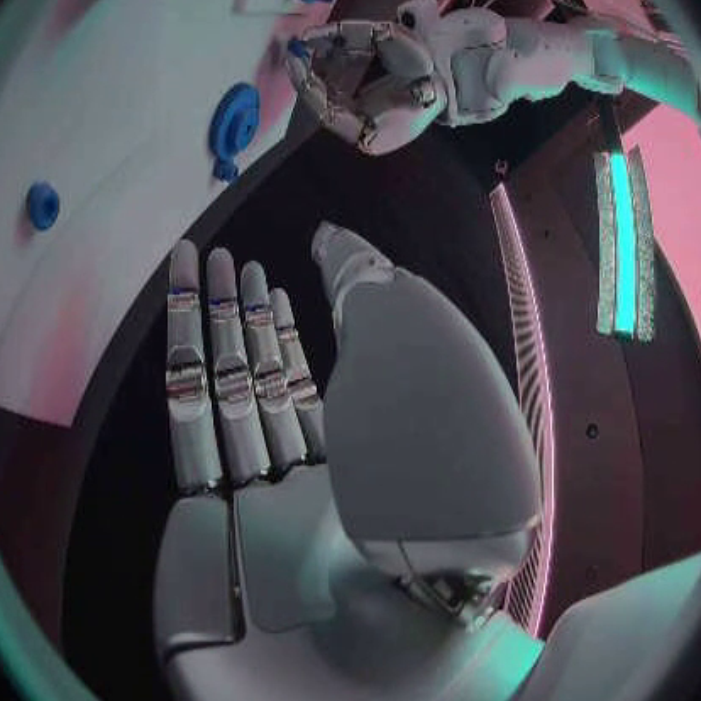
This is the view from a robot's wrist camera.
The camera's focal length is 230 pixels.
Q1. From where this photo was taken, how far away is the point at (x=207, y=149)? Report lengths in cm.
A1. 13.9

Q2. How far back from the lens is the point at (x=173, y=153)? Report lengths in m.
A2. 0.105

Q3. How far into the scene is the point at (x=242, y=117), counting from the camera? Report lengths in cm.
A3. 13.7

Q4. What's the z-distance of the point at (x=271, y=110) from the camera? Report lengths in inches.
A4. 7.7

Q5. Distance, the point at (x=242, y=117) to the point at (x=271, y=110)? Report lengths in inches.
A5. 3.5

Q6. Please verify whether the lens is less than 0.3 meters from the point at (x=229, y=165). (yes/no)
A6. yes

